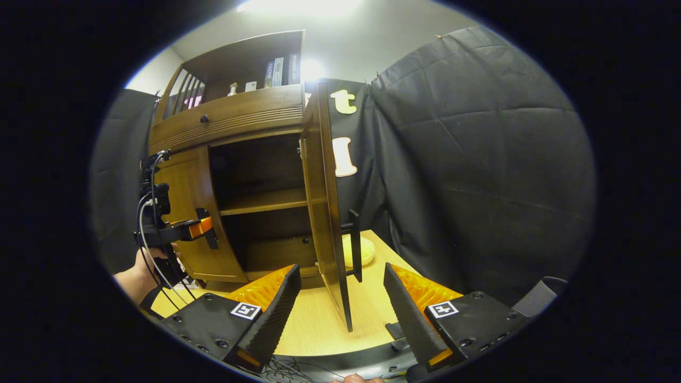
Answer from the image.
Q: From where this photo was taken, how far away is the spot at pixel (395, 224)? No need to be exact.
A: 116 cm
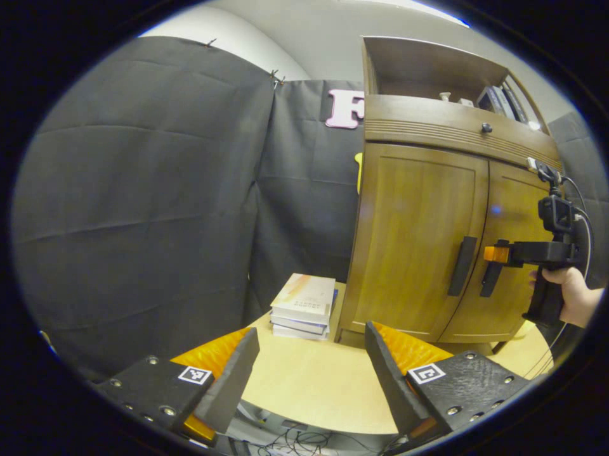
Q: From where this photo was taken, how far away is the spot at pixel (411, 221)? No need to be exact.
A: 40 cm
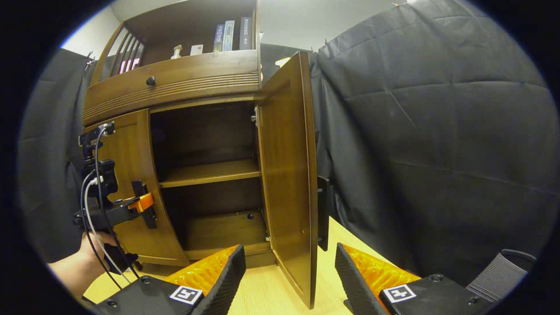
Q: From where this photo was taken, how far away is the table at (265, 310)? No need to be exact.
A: 34 cm
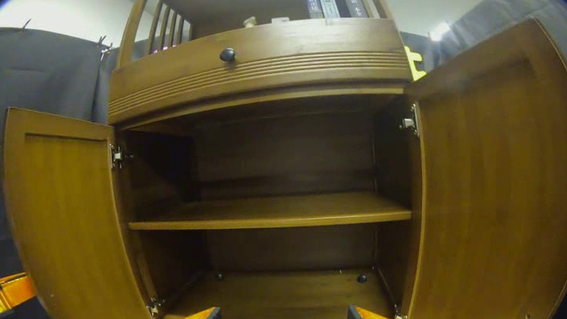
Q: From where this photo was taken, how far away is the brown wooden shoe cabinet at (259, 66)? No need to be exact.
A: 38 cm
